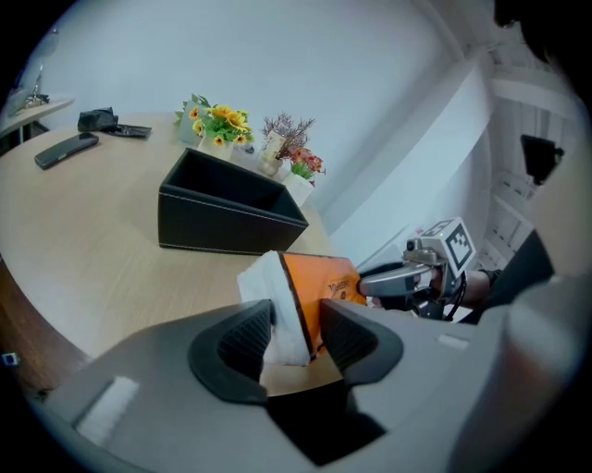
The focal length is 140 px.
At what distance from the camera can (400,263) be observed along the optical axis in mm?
197

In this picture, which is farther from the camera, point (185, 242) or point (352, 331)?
point (185, 242)

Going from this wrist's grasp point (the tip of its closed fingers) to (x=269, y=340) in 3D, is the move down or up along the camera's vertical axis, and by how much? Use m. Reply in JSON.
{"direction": "down", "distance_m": 0.028}

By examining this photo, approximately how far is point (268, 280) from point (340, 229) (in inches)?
36.80

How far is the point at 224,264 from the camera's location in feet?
0.630

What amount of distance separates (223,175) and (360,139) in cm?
100.7

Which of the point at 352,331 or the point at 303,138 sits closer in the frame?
the point at 352,331

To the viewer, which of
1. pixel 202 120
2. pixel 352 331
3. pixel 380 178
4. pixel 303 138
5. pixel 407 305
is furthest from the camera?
pixel 380 178

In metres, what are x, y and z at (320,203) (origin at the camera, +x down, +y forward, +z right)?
(-0.254, 1.123, 0.214)

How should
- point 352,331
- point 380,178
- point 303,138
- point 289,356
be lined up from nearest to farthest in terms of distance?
point 352,331
point 289,356
point 303,138
point 380,178

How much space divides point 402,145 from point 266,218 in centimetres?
109.6

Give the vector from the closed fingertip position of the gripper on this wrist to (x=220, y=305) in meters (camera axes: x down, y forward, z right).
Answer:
(0.035, 0.041, -0.100)

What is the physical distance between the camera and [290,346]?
8.6 cm

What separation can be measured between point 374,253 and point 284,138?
3.757ft

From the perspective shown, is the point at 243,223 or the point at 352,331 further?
the point at 243,223

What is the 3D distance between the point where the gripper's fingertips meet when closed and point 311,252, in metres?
0.250

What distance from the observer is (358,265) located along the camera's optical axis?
1.221m

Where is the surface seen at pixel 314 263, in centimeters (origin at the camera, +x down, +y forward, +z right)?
(2.5, 11.8, 1.7)

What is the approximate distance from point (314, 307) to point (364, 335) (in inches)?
1.99

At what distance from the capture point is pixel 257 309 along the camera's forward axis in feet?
0.268

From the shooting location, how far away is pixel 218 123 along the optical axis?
12.18 inches

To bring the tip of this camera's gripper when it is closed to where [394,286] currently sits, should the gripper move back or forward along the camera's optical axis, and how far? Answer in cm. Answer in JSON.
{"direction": "forward", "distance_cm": 4.3}

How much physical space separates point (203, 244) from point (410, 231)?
1532 mm

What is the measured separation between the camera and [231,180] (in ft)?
0.779

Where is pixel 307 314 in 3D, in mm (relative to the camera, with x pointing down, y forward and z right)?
(59, 94, 10)

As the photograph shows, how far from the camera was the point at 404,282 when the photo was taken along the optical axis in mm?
148

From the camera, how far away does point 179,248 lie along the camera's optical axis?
0.159 m
